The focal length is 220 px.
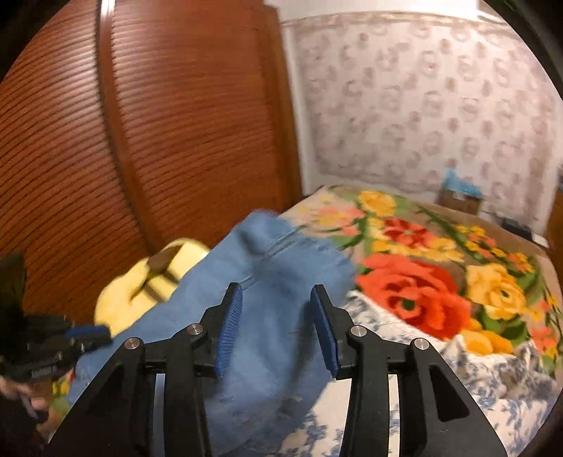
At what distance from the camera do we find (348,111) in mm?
1526

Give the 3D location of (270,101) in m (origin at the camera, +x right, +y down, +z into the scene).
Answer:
(-0.024, -0.606, 0.865)

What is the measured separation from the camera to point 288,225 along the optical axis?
182 mm

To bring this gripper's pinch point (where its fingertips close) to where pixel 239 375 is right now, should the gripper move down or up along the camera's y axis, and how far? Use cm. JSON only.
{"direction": "down", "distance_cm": 5.3}

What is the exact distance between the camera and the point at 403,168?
4.863 ft

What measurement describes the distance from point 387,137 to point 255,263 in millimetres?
1743

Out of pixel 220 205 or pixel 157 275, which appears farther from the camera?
pixel 220 205

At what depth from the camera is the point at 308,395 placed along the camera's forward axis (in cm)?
15.0

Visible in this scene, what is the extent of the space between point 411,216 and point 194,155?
0.958 m

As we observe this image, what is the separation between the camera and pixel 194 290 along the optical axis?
0.181 metres

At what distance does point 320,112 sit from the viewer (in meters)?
1.678

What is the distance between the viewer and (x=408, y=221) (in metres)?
0.853

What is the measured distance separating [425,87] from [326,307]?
178.1 cm

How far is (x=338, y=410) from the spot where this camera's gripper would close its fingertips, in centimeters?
18.8

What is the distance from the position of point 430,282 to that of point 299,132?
5.851 feet

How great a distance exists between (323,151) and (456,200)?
124.1 cm

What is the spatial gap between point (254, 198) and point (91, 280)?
74.8 centimetres

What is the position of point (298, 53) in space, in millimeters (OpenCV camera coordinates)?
(208, -1598, 1436)

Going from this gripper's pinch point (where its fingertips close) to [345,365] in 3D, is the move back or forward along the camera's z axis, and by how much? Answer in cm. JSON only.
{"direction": "back", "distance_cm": 6.4}

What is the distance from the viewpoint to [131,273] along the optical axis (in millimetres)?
421

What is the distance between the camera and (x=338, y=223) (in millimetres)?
889

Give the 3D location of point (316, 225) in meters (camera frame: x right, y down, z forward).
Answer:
(0.167, -0.030, 0.870)

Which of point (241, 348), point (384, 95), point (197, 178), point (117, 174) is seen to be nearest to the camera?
point (241, 348)

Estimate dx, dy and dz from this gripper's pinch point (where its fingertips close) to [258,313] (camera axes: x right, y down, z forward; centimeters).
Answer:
(-1.3, 2.1, 1.9)

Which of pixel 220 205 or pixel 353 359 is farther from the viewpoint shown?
pixel 220 205

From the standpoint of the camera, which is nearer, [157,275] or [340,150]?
[157,275]

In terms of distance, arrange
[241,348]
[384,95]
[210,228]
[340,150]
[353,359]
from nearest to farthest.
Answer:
1. [353,359]
2. [241,348]
3. [210,228]
4. [384,95]
5. [340,150]
